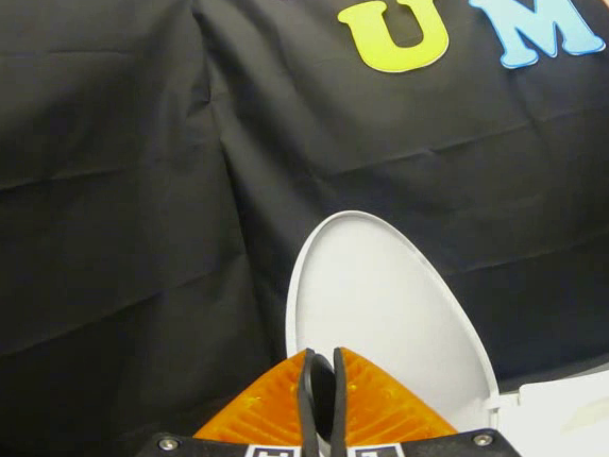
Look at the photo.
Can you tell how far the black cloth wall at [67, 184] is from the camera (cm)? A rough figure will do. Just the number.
64

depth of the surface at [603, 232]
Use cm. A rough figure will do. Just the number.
70

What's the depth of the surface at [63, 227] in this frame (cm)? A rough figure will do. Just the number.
63

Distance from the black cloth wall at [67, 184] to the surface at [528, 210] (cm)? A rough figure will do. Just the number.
112

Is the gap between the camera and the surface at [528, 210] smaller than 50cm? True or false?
False

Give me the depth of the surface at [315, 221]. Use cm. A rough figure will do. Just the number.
99

